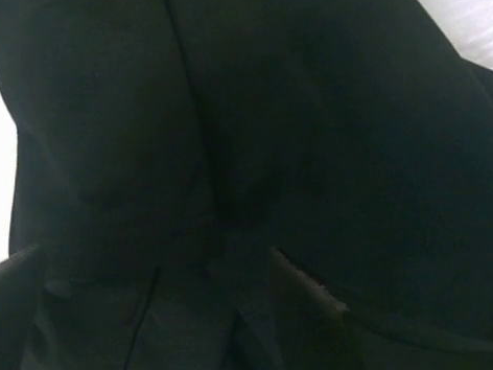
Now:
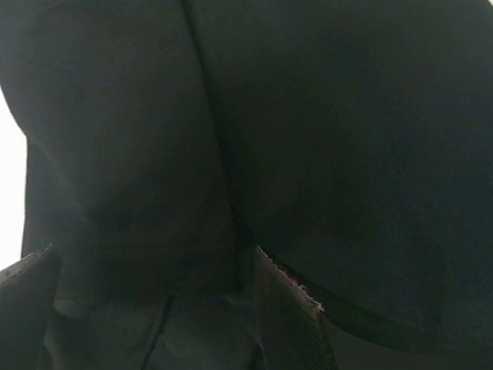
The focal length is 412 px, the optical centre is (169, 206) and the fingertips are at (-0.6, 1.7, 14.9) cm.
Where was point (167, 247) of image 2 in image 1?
[155, 224]
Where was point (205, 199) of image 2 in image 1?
[189, 179]
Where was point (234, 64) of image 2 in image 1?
[214, 58]
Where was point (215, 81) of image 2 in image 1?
[195, 71]
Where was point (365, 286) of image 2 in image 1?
[332, 256]
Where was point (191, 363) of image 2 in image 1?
[177, 333]
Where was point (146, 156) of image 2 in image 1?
[135, 140]
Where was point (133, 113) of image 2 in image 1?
[121, 101]
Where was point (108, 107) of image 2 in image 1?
[98, 95]
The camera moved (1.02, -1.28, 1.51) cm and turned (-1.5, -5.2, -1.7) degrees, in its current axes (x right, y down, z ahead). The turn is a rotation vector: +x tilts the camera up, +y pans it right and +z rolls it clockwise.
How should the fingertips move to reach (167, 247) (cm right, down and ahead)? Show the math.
In image 1: (155, 224)
Lens distortion: small
Corrected for the turn = (155, 224) rotated by (1.5, 5.2, 1.7) degrees = (192, 213)
Shift in y = 213 - 247 = -34 px
Pixels from centre = 213 - 206 = 7 px
Depth = (focal length * move down - pixels from centre * move ahead) / shift = (412 * (-1.28) - 7 * 1.51) / (-34) = (-527.36 - 10.57) / (-34) = -537.93 / (-34) = 15.8 cm
Right of the camera = (x - centre x) * depth / focal length = (167 - 169) * 15.8 / 412 = -0.1 cm
Down from the camera = (y - centre y) * depth / focal length = (247 - 206) * 15.8 / 412 = 1.6 cm
From the fingertips = (right, down, depth) - fingertips = (-0.1, 1.6, 15.8) - (-0.6, 1.7, 14.9) = (0.5, -0.1, 0.9) cm
Between the fingers? maybe
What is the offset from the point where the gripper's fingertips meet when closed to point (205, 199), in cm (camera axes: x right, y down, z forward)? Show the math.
In image 1: (189, 179)
Lens distortion: small
Corrected for the turn = (189, 179) rotated by (1.5, 5.2, 1.7) degrees = (228, 169)
Shift in y = 169 - 199 = -30 px
Pixels from centre = 169 - 206 = -37 px
Depth = (focal length * move down - pixels from centre * move ahead) / shift = (412 * (-1.28) - (-37) * 1.51) / (-30) = (-527.36 - (-55.87)) / (-30) = -471.49 / (-30) = 15.7 cm
Right of the camera = (x - centre x) * depth / focal length = (205 - 169) * 15.7 / 412 = 1.4 cm
Down from the camera = (y - centre y) * depth / focal length = (199 - 206) * 15.7 / 412 = -0.3 cm
From the fingertips = (right, down, depth) - fingertips = (1.4, -0.3, 15.7) - (-0.6, 1.7, 14.9) = (2.0, -2.0, 0.8) cm
Between the fingers? no
